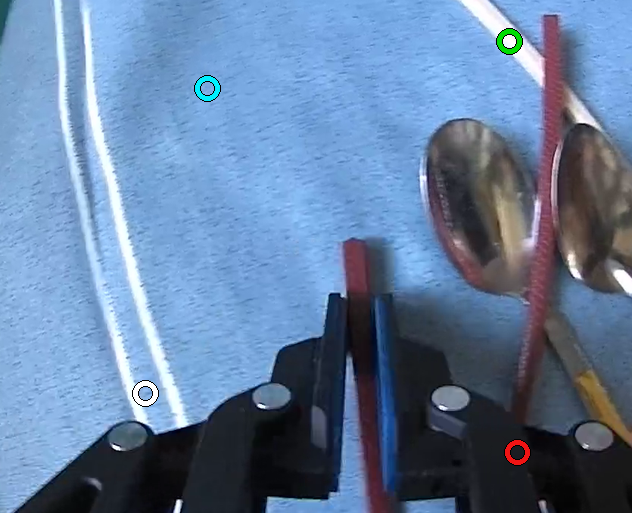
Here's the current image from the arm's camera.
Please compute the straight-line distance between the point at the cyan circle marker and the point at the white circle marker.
10.6 cm

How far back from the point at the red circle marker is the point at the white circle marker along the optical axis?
6.6 cm

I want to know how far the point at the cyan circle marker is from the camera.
15.8 cm

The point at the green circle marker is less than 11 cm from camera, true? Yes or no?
no

